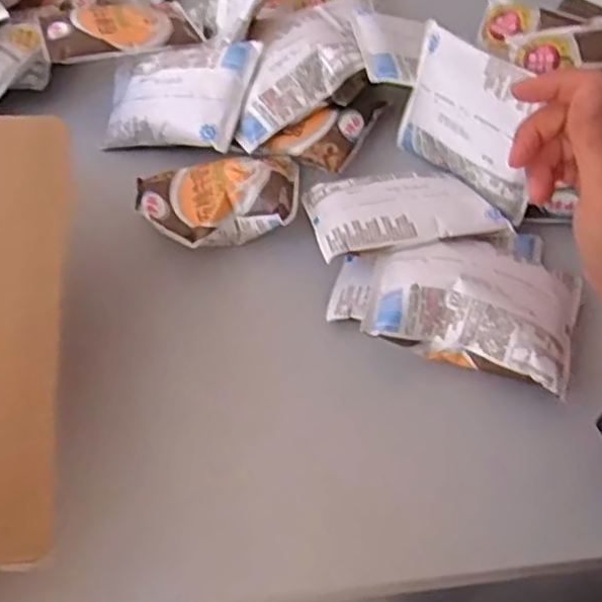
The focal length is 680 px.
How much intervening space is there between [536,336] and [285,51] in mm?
304

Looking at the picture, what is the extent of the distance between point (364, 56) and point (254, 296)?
21.1 centimetres

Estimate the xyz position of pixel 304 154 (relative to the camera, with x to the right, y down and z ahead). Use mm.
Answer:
(2, -113, 520)

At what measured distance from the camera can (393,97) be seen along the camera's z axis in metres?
0.56

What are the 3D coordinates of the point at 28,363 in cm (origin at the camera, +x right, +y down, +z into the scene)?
(-13.7, 3.2, 34.3)

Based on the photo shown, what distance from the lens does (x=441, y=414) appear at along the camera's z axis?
0.45 metres

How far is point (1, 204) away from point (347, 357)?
0.24 m

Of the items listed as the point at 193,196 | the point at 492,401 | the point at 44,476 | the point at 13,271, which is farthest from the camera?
the point at 193,196

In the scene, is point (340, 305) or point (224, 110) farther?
point (224, 110)

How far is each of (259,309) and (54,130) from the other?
18.5 centimetres

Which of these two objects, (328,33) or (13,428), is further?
(328,33)

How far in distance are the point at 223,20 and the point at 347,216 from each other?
27.1 cm

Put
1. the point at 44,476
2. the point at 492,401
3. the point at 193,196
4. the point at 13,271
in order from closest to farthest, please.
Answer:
1. the point at 44,476
2. the point at 13,271
3. the point at 492,401
4. the point at 193,196

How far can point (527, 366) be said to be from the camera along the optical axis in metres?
0.39

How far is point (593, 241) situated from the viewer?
0.34 meters

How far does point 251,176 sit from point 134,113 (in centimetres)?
14.0

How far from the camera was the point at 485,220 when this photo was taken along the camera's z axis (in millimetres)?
441

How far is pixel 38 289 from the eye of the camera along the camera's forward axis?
36.3 centimetres

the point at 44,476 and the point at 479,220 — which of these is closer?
the point at 44,476

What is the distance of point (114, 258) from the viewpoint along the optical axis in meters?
0.48

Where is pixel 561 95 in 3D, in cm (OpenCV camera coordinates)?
(13.7, -10.8, 35.2)

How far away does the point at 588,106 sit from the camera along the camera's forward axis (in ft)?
1.04

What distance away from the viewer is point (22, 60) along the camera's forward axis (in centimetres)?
59.1
